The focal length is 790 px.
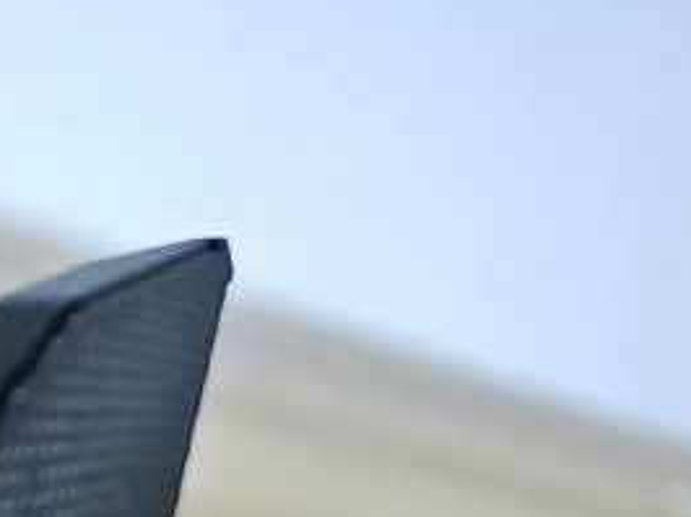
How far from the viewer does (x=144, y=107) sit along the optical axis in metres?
0.554

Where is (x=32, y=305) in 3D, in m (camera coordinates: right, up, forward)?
(-0.026, -0.004, 0.069)

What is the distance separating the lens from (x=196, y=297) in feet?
0.311

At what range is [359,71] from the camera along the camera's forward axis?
568 mm

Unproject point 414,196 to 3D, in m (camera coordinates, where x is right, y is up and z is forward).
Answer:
(0.054, 0.049, 0.605)

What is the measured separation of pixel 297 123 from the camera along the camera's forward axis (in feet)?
1.889

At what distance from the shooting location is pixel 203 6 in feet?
1.773

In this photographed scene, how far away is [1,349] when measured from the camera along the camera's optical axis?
2.58 inches

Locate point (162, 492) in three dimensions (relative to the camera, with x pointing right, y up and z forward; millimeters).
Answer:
(-19, -25, 89)

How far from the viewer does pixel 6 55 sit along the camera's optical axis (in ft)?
1.732

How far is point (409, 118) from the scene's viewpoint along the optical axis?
585mm

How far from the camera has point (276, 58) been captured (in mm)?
558
